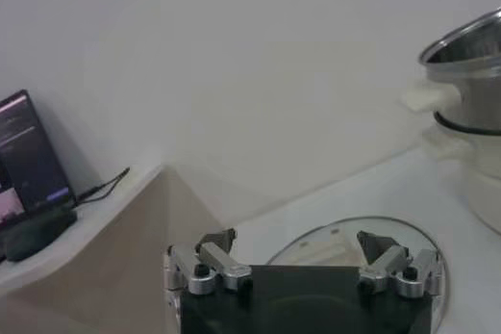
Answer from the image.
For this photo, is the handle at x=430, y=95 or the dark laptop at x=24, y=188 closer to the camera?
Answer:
the handle
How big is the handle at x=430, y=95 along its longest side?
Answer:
61 millimetres
